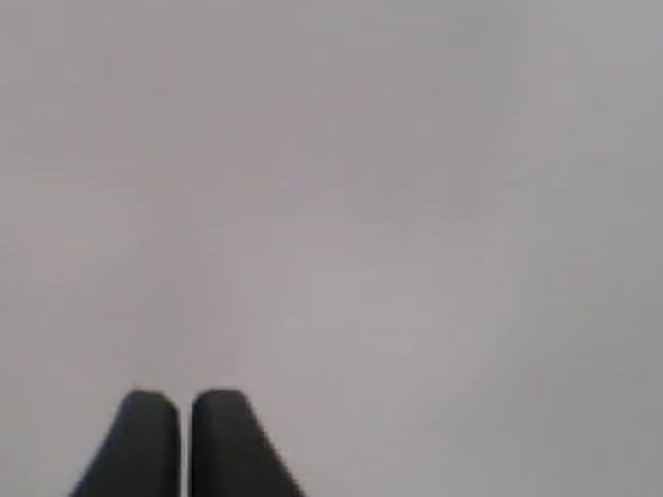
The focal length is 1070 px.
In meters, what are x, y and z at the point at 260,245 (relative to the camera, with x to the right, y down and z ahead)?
(-0.045, -0.002, 0.692)

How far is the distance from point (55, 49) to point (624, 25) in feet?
1.183

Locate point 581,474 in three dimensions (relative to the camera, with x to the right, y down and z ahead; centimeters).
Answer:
(15.8, 14.4, 73.2)

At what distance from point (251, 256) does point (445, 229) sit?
12.6cm

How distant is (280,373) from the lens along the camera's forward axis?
2.308 feet

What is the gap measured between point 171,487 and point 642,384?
673mm

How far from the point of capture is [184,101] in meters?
0.677

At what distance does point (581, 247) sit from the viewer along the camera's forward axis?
0.715 m

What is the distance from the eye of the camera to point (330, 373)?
707mm

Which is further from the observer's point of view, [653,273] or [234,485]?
[653,273]

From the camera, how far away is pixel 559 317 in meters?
0.719

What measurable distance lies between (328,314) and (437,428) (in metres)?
0.102

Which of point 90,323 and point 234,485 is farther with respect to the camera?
point 90,323

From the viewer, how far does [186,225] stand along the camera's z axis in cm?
68.6

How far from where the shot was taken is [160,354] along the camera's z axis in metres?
0.693

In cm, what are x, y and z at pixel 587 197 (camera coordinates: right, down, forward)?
(16.2, -3.4, 71.2)

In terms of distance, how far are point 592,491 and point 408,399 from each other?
0.131 m

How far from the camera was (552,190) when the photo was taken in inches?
27.91

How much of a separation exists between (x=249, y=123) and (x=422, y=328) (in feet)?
0.567

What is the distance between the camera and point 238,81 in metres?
0.679
